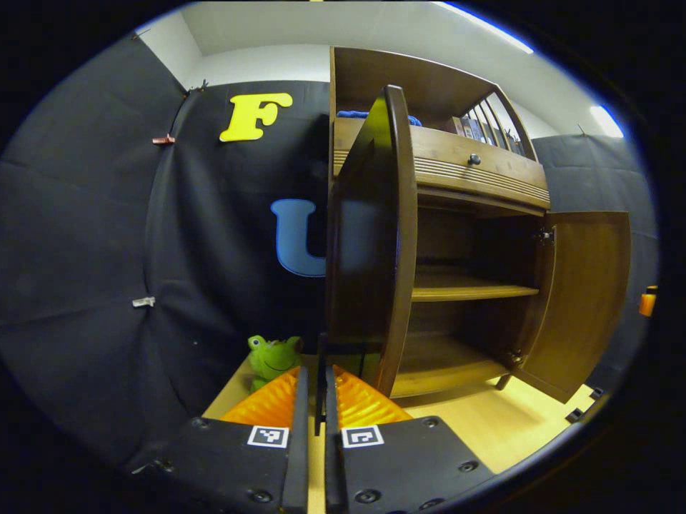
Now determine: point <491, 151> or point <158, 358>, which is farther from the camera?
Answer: Point <158, 358>
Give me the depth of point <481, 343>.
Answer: 66.9 centimeters
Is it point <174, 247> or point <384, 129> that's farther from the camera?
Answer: Point <174, 247>
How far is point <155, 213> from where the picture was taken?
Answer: 62.9 centimeters
